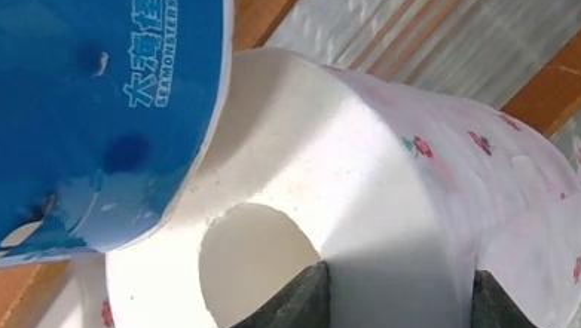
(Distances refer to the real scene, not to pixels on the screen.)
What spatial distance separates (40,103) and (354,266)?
0.067 m

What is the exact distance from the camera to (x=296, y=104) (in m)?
0.145

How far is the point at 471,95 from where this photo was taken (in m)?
0.408

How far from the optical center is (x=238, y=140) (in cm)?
15.5

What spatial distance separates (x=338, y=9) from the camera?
46.9cm

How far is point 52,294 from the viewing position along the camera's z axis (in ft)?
0.719

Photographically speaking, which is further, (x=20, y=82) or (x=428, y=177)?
(x=428, y=177)

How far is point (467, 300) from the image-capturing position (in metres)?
0.128

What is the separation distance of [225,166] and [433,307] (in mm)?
60

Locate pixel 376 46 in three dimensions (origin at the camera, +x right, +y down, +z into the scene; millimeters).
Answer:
(61, -81, 450)

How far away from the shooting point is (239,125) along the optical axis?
15.4cm

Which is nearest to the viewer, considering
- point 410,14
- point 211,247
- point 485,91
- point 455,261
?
point 455,261

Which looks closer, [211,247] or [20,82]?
[20,82]

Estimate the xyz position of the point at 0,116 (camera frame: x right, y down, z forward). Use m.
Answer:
(-0.041, -0.007, 0.105)

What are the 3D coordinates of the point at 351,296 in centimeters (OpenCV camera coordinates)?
(1.3, 2.9, 13.9)

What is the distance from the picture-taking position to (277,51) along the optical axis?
0.148 metres

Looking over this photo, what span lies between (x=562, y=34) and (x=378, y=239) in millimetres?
291

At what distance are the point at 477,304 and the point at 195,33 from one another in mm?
71

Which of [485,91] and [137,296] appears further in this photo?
[485,91]

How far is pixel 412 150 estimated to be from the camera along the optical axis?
133 mm

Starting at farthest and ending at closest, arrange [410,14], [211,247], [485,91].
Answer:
1. [410,14]
2. [485,91]
3. [211,247]

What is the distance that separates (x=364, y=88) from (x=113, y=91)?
0.180ft

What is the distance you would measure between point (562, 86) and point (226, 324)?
0.145 m
